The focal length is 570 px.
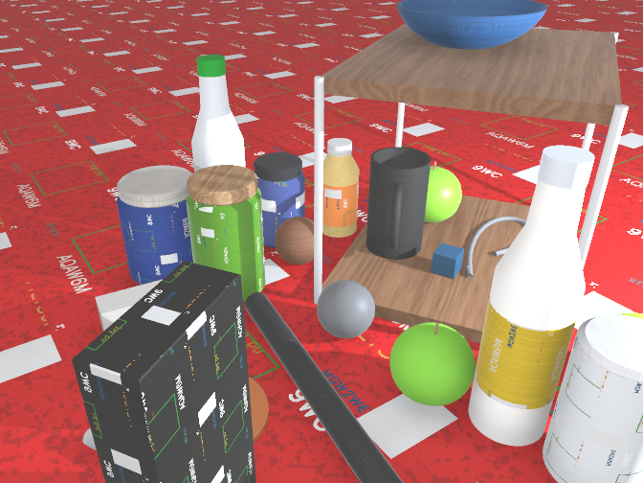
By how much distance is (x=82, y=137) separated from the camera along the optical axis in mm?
1064

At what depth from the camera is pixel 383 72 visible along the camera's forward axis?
51.2 centimetres

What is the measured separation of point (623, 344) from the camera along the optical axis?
37.9 cm

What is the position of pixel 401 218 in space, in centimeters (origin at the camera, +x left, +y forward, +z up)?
(-8.8, 64.2, 2.5)

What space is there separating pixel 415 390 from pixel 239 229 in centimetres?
22.8

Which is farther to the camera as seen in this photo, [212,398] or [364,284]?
[364,284]

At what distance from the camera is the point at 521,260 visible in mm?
395

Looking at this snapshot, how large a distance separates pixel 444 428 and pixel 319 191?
0.237 meters

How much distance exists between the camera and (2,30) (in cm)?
205.4

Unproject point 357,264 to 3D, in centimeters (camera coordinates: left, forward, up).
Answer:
(-4.1, 65.8, -2.7)

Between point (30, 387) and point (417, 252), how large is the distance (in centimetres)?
43.0

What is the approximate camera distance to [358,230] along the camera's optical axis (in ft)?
2.489

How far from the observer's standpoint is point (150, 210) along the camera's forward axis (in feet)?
1.916

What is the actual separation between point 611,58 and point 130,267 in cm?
53.1

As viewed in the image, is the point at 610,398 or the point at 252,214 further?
the point at 252,214

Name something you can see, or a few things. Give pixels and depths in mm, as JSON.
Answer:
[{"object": "jar", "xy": [154, 220], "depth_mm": 587}, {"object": "bottle", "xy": [340, 189], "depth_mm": 708}, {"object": "mug", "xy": [398, 191], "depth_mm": 604}]

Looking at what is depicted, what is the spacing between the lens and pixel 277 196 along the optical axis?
0.674 m

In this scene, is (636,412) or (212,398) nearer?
(212,398)
